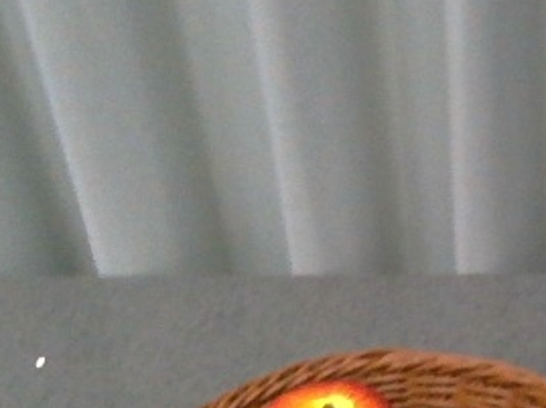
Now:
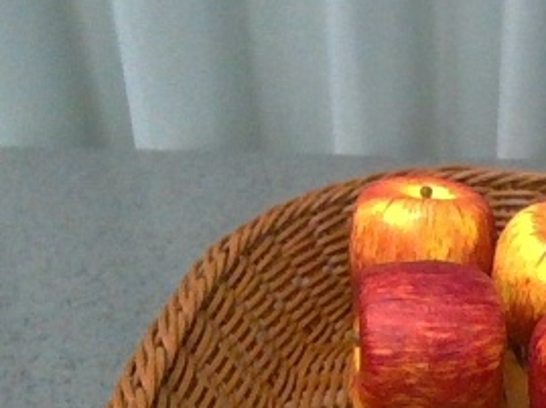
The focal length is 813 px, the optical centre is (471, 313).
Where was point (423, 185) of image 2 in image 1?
[327, 400]
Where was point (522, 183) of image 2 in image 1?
[444, 370]
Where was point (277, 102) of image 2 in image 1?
[234, 221]
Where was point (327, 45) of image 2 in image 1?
[277, 171]
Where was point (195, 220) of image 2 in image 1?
[141, 372]
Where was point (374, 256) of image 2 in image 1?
out of view
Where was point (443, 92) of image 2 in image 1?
[401, 204]
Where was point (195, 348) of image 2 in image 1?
out of view
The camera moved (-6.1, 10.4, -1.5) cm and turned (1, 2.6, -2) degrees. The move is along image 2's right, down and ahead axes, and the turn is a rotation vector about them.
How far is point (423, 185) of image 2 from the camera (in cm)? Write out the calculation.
Match in image 1: (327, 400)
Lens distortion: small
With the camera's turn undone = (327, 400) rotated by (-1, -2.6, 2) degrees = (285, 409)
Shift in y = 409 - 185 = 224 px
Pixels from centre = 409 - 313 = 96 px
Depth = (focal length * move down - pixels from centre * move ahead) / shift = (813 * 10.4 - 96 * (-1.5)) / 224 = (8455.2 - (-144)) / 224 = 8599.2 / 224 = 38.4 cm
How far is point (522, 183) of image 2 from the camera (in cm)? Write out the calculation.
Match in image 1: (444, 370)
Lens distortion: small
With the camera's turn undone = (444, 370) rotated by (-1, -2.6, 2) degrees = (405, 383)
Shift in y = 383 - 183 = 200 px
Pixels from centre = 383 - 313 = 70 px
Depth = (focal length * move down - pixels from centre * move ahead) / shift = (813 * 10.4 - 70 * (-1.5)) / 200 = (8455.2 - (-105)) / 200 = 8560.2 / 200 = 42.8 cm
